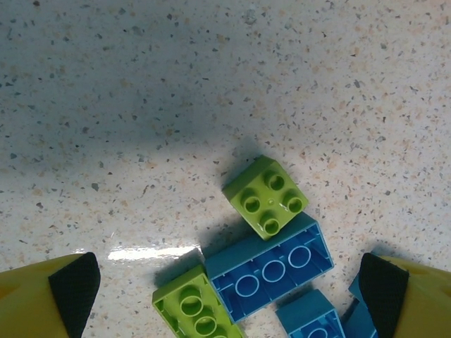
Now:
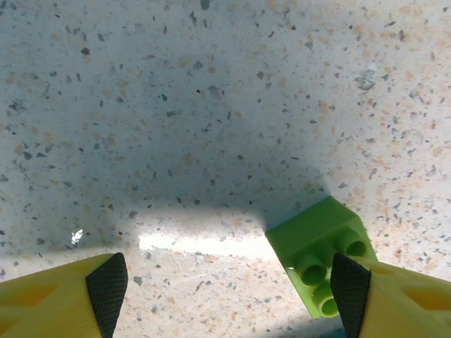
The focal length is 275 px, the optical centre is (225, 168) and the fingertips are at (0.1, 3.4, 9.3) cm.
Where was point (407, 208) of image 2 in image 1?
[302, 116]
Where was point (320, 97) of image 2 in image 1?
[217, 31]
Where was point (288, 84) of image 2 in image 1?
[191, 22]
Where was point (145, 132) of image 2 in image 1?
[88, 63]
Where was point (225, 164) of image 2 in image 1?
[152, 85]
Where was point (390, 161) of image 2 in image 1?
[280, 78]
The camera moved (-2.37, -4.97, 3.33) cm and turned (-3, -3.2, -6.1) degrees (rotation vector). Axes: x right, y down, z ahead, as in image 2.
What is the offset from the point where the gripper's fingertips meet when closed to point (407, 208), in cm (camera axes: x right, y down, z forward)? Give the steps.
Same point in image 1: (302, 116)
Lens distortion: small
Corrected for the turn = (302, 116) rotated by (3, 3.2, 6.1) degrees = (326, 109)
Shift in y = 109 - 208 = -99 px
Pixels from centre = 109 - 168 = -59 px
Depth = (focal length * move down - pixels from centre * move ahead) / shift = (275 * (-4.97) - (-59) * 3.33) / (-99) = (-1366.75 - (-196.47)) / (-99) = -1170.28 / (-99) = 11.8 cm
Right of the camera = (x - centre x) * depth / focal length = (407 - 225) * 11.8 / 275 = 7.8 cm
Down from the camera = (y - centre y) * depth / focal length = (208 - 168) * 11.8 / 275 = 1.7 cm
From the fingertips = (right, down, depth) - fingertips = (7.8, 1.7, 11.8) - (0.1, 3.4, 9.3) = (7.7, -1.7, 2.5) cm
Between the fingers? no
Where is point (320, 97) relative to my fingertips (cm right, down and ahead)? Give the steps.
Same point in image 1: (217, 31)
Lens distortion: small
Corrected for the turn = (217, 31) rotated by (3, 3.2, 6.1) degrees = (248, 13)
Shift in y = 13 - 97 = -84 px
Pixels from centre = 13 - 168 = -155 px
Depth = (focal length * move down - pixels from centre * move ahead) / shift = (275 * (-4.97) - (-155) * 3.33) / (-84) = (-1366.75 - (-516.15)) / (-84) = -850.6 / (-84) = 10.1 cm
Right of the camera = (x - centre x) * depth / focal length = (320 - 225) * 10.1 / 275 = 3.5 cm
Down from the camera = (y - centre y) * depth / focal length = (97 - 168) * 10.1 / 275 = -2.6 cm
From the fingertips = (right, down, depth) - fingertips = (3.5, -2.6, 10.1) - (0.1, 3.4, 9.3) = (3.4, -6.0, 0.8) cm
Between the fingers? no
